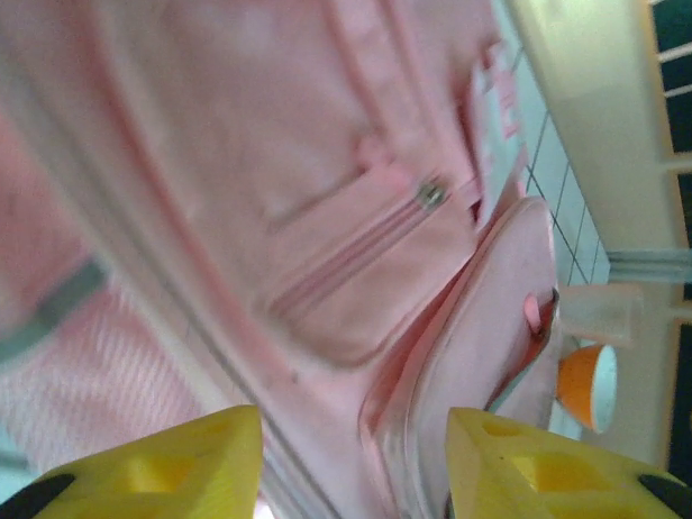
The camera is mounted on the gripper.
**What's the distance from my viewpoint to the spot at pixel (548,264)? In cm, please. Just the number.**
31.8

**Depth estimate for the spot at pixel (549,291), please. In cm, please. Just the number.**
32.2

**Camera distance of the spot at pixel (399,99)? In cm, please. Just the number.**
18.5

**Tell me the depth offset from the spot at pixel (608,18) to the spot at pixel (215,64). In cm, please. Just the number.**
-33.1

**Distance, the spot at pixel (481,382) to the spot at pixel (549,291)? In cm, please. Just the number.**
12.9

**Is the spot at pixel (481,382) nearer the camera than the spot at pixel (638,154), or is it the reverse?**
spot at pixel (481,382)

